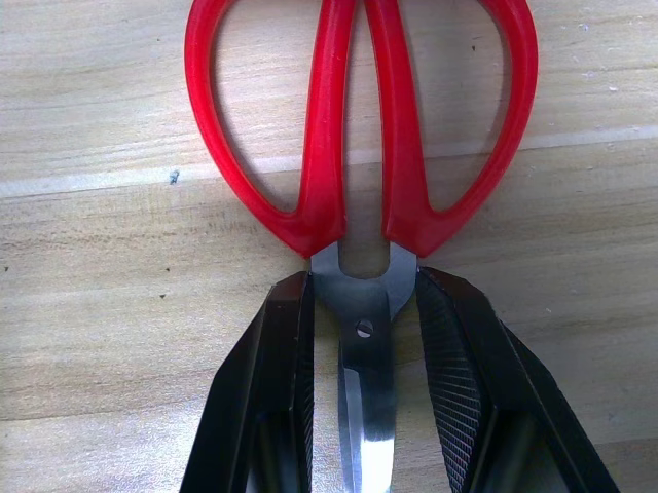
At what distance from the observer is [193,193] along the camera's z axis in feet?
0.349

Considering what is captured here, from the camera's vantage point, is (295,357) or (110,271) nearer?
(295,357)

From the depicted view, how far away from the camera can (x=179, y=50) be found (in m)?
0.108

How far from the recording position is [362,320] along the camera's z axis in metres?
0.099

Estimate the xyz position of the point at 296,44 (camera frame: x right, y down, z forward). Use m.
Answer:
(-0.007, -0.054, 0.105)

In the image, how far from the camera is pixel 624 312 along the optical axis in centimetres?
10.4

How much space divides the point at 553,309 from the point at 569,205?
0.090 feet

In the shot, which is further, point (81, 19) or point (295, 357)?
point (81, 19)

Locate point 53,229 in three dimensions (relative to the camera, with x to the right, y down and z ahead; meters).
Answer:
(-0.073, -0.006, 0.108)

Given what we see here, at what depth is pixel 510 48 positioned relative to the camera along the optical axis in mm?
103

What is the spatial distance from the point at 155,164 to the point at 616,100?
125mm

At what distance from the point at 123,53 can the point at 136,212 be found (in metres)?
0.044

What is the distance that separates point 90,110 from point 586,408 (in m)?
0.154

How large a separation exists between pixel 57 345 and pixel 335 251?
7.8 centimetres

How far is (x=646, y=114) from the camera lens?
0.107 m

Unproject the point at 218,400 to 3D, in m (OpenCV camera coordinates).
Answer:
(-0.017, 0.024, 0.064)

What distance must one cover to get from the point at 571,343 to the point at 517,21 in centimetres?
8.3

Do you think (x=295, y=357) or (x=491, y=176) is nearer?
(x=295, y=357)

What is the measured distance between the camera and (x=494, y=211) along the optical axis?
0.103 m

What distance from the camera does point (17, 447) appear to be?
105mm

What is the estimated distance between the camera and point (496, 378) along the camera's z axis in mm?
63
